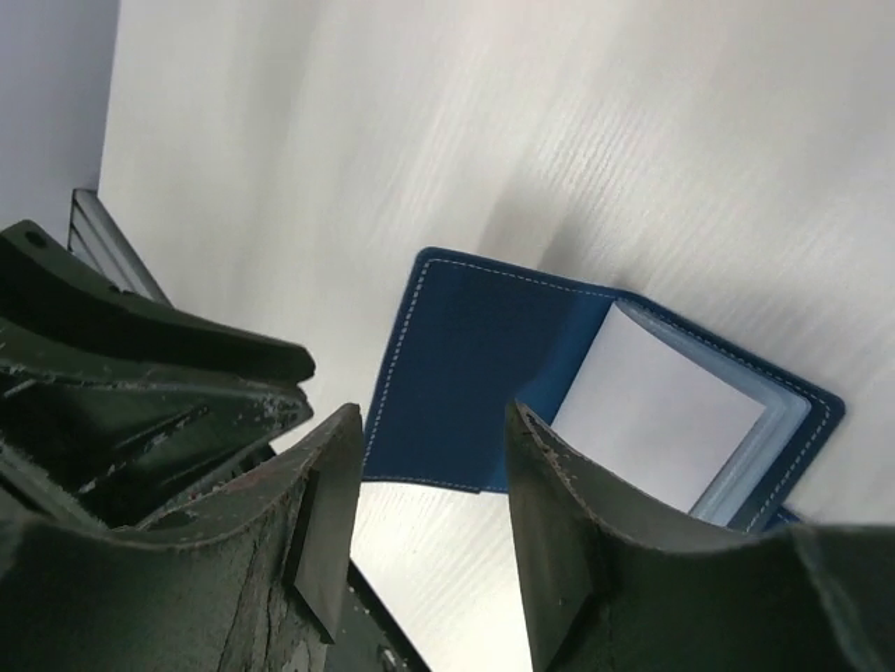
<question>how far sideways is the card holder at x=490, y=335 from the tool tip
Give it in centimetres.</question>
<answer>Just about 1.9 centimetres to the right.</answer>
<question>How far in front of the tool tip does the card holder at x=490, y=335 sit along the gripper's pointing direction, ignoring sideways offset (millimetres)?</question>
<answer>45 millimetres ahead.</answer>
